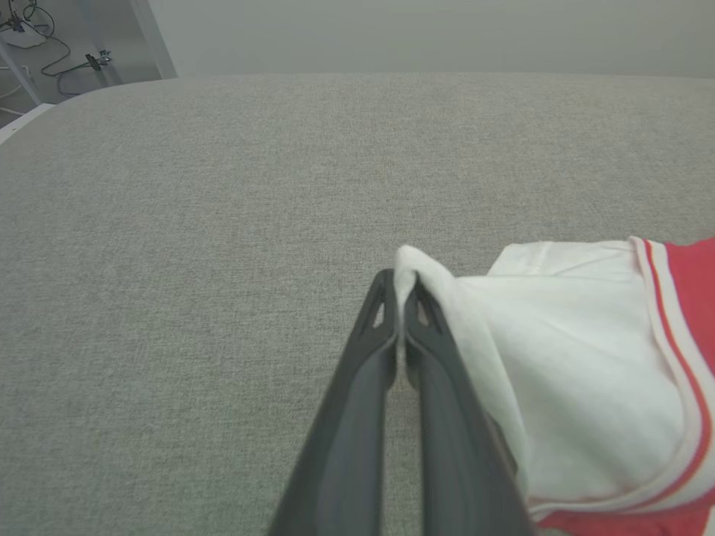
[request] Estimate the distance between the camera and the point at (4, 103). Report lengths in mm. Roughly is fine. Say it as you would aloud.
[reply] One thousand eighty millimetres.
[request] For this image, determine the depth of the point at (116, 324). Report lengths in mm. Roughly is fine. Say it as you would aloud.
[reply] One hundred eighty-seven millimetres.
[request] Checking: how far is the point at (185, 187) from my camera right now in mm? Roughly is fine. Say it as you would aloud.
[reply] Two hundred forty-six millimetres.
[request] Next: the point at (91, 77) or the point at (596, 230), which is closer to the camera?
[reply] The point at (596, 230).
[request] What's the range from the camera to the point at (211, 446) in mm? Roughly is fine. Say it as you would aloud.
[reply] One hundred fifty-three millimetres.
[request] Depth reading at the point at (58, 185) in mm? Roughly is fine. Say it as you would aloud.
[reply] Two hundred sixty-two millimetres.
